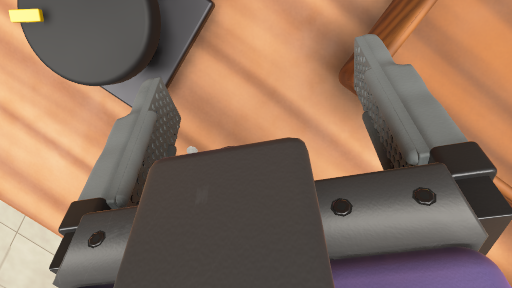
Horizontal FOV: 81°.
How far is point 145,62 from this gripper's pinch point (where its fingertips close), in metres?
0.109

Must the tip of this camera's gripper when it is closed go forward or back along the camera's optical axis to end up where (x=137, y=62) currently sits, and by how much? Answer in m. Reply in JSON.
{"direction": "forward", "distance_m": 0.056}

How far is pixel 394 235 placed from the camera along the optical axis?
0.201 ft

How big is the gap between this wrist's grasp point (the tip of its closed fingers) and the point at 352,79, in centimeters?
8.0

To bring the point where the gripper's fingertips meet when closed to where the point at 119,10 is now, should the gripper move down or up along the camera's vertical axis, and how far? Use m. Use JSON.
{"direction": "up", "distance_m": 0.057}

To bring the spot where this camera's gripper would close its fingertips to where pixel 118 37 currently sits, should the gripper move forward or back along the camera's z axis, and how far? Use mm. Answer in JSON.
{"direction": "forward", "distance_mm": 51}

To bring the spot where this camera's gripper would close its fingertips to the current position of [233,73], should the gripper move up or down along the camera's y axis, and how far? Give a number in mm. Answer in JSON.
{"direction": "up", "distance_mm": 30}

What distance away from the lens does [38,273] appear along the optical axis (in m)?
1.386

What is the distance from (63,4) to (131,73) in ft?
0.199

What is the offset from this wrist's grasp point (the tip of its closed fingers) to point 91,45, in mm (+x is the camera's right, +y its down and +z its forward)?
(-115, -36, 54)

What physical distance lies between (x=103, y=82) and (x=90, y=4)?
0.168 feet

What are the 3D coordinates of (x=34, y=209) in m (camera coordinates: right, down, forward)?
(-0.236, 0.070, 0.322)

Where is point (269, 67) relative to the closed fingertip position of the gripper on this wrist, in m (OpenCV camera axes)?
(0.010, -0.034, 0.108)

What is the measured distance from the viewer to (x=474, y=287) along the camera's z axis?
52 mm

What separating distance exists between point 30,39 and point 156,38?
0.087 m

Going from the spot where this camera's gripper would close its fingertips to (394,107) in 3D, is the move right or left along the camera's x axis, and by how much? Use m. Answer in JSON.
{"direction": "right", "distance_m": 0.045}

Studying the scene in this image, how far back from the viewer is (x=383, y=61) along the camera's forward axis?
0.120m

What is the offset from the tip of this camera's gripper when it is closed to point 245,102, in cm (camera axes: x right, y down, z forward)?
(-1.1, -0.5, 11.7)

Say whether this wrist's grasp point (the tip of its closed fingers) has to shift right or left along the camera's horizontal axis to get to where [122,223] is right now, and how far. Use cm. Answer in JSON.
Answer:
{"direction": "left", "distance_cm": 3.6}

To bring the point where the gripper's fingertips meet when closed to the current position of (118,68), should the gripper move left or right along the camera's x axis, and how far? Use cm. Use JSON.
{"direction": "left", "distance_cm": 9.8}
